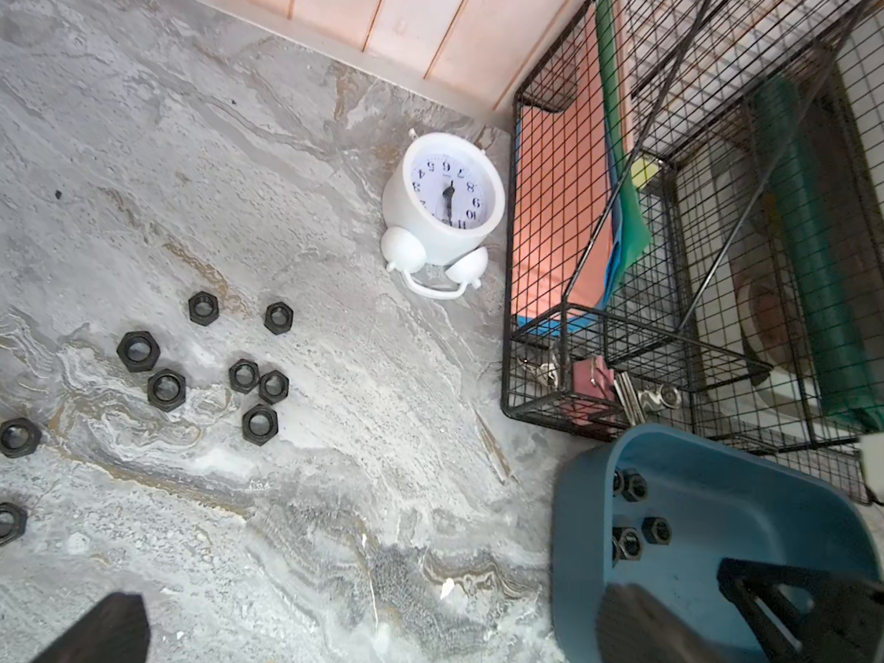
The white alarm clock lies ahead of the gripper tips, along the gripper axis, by 0.308 metres.
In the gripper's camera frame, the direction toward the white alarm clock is up.
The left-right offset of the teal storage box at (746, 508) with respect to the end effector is 0.305 metres to the right.
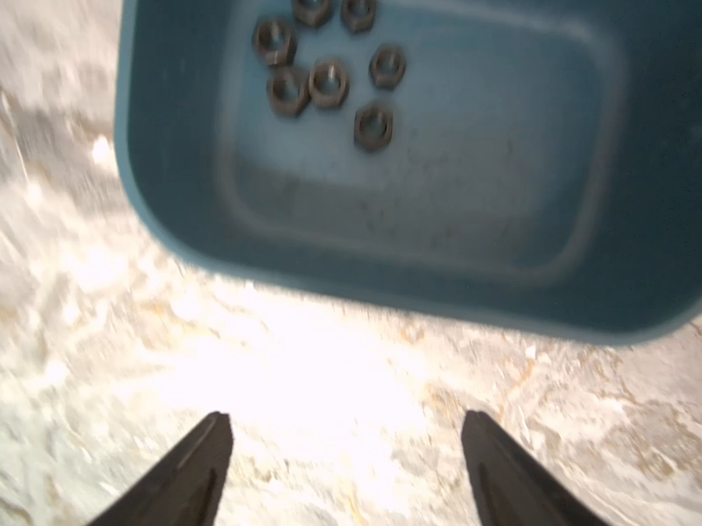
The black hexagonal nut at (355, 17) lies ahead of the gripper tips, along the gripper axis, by 0.142 metres.
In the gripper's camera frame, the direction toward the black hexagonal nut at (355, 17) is up.
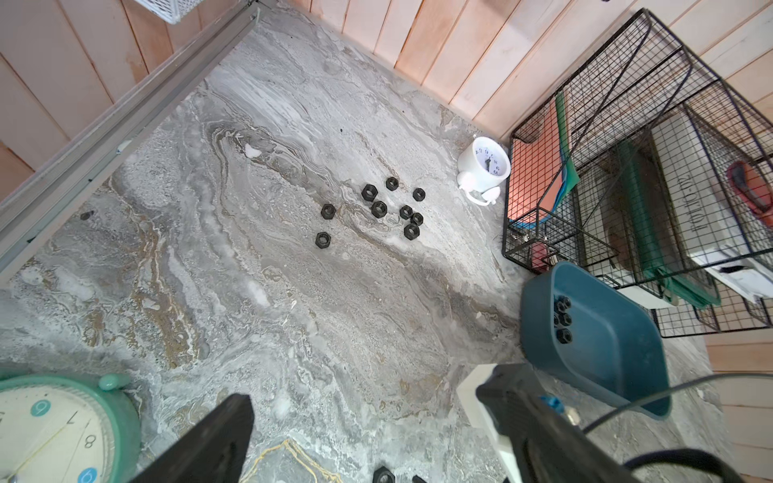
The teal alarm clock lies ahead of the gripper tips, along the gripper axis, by 0.058 metres.
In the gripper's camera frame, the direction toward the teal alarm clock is down.
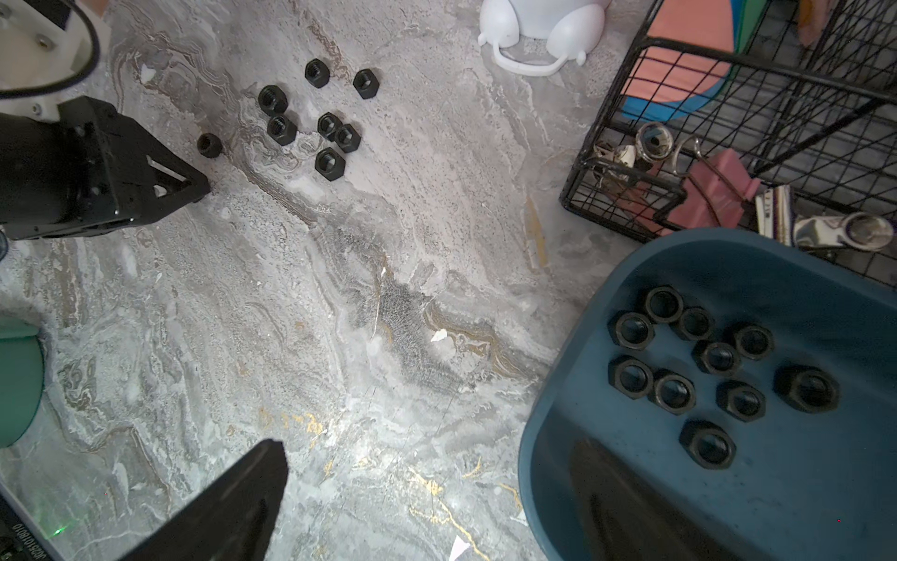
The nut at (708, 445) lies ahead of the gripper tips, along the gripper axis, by 0.059 metres.
